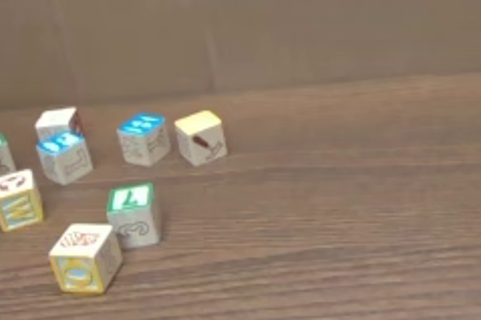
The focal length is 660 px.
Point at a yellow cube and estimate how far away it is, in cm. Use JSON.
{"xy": [15, 194], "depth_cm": 47.1}
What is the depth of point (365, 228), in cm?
42.1
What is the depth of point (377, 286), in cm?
37.1
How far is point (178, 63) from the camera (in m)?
0.653
